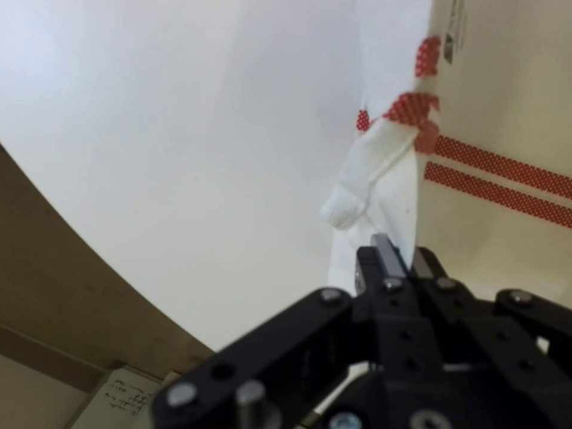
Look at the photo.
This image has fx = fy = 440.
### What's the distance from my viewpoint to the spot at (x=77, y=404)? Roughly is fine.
59 inches

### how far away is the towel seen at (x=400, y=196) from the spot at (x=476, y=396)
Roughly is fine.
3 inches

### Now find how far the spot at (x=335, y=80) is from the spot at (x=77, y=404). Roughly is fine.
64 inches

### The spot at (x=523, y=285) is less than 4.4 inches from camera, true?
nope

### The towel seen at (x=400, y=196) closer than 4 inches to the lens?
nope

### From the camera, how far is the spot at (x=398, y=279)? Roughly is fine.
5 inches

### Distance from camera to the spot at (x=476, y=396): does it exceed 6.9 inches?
nope

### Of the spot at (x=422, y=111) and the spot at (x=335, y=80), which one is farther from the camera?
the spot at (x=335, y=80)

